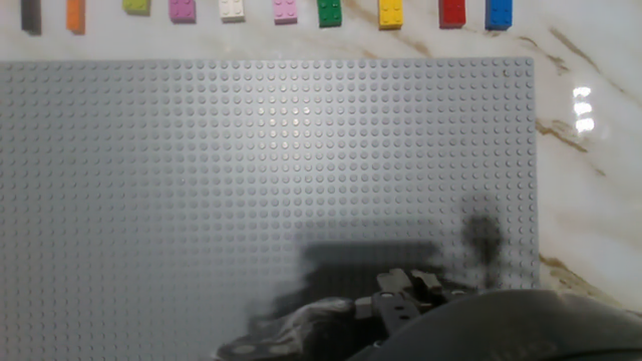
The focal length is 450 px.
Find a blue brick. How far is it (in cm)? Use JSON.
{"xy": [500, 25], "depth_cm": 32.1}
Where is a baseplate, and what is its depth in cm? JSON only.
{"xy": [222, 186], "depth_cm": 31.5}
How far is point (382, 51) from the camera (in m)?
0.323
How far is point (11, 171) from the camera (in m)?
0.305
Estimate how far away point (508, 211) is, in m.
0.327
